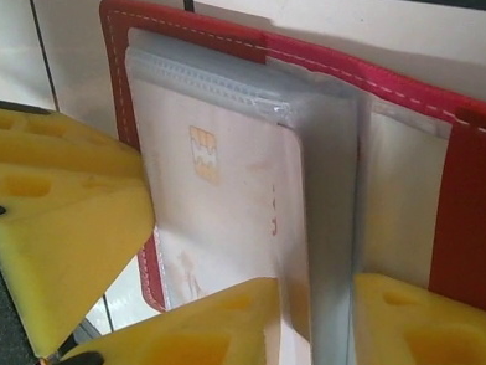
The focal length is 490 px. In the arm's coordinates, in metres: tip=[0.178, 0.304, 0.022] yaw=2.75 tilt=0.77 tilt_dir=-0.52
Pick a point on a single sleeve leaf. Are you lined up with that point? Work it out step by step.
Single sleeve leaf: at (330, 178)
Where the gripper would land if lowered straight down: (315, 301)
Error right in the picture ≈ 0.001 m
Error up in the picture ≈ 0.026 m
Picture right, in the arm's axes = (cos(yaw), sin(yaw)) = (cos(2.75), sin(2.75)) = (-0.924, 0.382)
Picture up, in the arm's axes = (-sin(yaw), cos(yaw)) = (-0.382, -0.924)
Move = error right × picture right + error up × picture up = 0.001 × (-0.924, 0.382) + 0.026 × (-0.382, -0.924) = (-0.011, -0.024) m
Goal = tip + move = (0.178, 0.304) + (-0.011, -0.024) = (0.167, 0.280) m
Length of the move = √((-0.011)² + (-0.024)²) = 0.026 m
Lined up (within 0.02 m)? 0.026 ≥ 0.02, so no
